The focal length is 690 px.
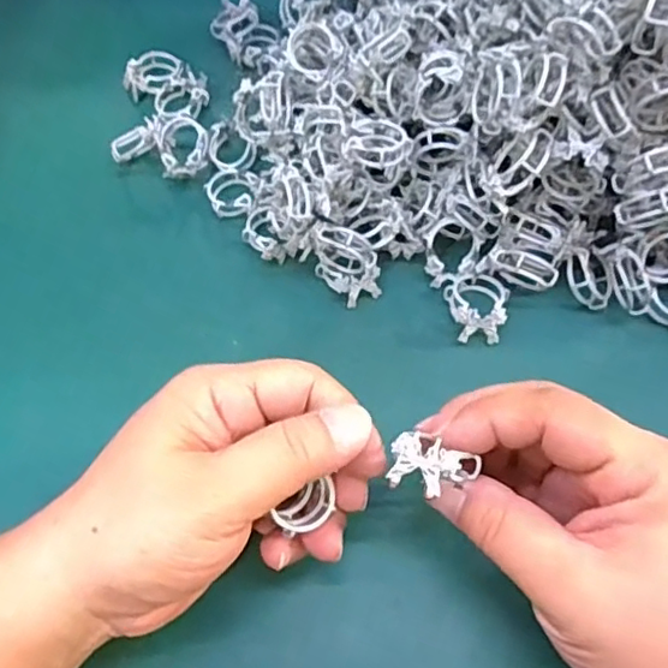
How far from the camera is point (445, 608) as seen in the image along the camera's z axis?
0.836 ft

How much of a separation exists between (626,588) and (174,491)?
13.1 cm

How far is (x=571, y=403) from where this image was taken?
0.208 m

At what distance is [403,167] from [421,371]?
9.5 centimetres

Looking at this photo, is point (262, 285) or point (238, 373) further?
point (262, 285)

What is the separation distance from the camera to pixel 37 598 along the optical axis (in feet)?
0.648

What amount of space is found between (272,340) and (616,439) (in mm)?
164

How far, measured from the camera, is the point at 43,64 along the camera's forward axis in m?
0.414

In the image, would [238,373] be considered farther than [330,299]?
No

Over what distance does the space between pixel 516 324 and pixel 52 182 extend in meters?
0.254

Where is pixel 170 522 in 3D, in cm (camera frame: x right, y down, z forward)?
(-4.6, 5.3, 19.5)

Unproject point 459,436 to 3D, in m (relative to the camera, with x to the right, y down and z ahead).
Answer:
(0.040, 0.033, 0.219)

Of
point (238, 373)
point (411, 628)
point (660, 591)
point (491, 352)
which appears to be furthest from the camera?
point (491, 352)

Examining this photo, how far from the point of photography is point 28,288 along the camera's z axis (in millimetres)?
336

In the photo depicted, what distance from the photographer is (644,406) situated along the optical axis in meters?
0.298

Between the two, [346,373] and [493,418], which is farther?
[346,373]

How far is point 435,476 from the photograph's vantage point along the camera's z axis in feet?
0.689

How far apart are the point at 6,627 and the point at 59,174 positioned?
252 mm

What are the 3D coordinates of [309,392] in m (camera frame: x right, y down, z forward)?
(-0.008, 0.020, 0.231)

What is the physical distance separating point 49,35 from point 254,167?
0.184 metres

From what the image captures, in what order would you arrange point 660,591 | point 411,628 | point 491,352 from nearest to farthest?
1. point 660,591
2. point 411,628
3. point 491,352

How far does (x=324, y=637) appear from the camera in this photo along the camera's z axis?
0.835 ft

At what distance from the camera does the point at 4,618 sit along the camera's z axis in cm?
19.6
